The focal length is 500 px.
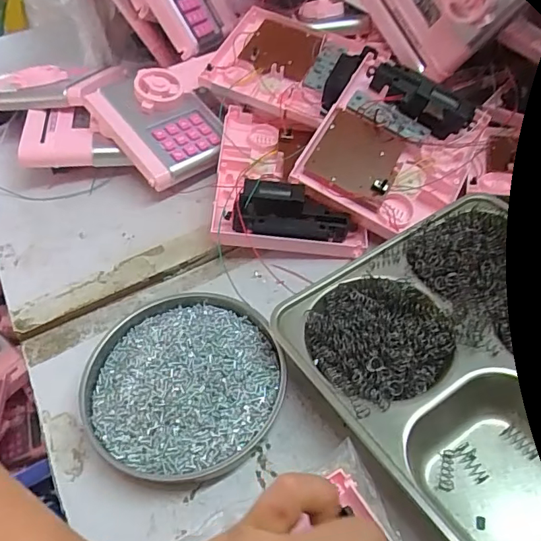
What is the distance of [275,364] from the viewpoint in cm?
34.9

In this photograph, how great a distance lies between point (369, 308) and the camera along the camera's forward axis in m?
0.349

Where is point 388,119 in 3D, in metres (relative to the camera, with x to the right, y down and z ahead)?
(0.106, -0.136, 0.448)

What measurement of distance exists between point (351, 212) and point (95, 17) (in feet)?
1.307

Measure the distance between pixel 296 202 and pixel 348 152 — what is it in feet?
0.262

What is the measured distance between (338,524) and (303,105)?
39.3 cm

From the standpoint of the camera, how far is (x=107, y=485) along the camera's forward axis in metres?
0.318

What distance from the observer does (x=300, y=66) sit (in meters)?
0.511

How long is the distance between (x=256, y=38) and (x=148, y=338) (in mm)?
346

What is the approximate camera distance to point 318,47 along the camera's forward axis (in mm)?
517

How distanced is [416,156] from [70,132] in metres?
0.347

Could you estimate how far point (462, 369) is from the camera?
1.017ft

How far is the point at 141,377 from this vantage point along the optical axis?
33.7 centimetres

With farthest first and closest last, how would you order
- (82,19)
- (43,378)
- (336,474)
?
(82,19), (43,378), (336,474)

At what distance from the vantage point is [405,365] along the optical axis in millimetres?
316

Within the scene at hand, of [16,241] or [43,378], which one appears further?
[16,241]

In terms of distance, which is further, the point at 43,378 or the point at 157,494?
the point at 43,378

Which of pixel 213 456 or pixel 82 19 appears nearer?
pixel 213 456

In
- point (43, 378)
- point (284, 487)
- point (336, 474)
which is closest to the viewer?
point (284, 487)

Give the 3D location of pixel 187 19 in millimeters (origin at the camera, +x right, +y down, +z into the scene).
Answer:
(-92, -276, 548)

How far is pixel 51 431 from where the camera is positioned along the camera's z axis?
1.121ft

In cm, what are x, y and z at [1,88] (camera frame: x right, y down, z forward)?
(-28.7, -19.5, 53.1)

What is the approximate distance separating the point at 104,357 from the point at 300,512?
20.3cm
